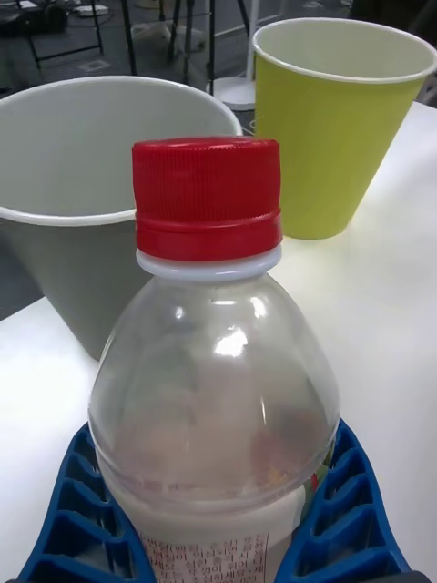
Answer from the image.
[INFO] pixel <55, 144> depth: 33.8 centimeters
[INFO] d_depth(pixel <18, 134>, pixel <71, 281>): 5.0 centimeters
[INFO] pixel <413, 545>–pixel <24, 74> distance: 329.4 centimeters
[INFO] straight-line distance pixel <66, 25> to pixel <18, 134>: 377.9 centimeters
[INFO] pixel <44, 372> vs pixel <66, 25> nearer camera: pixel <44, 372>
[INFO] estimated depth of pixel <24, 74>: 257.0 centimeters
